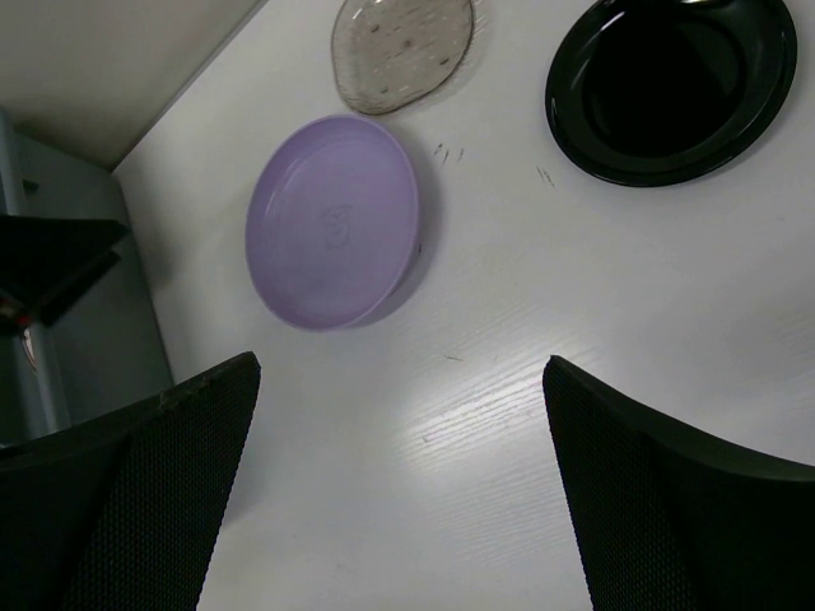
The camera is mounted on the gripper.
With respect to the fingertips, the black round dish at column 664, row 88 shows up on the right side of the frame.
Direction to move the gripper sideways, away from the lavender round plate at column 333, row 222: right.
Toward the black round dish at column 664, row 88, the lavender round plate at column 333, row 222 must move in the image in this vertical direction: up.
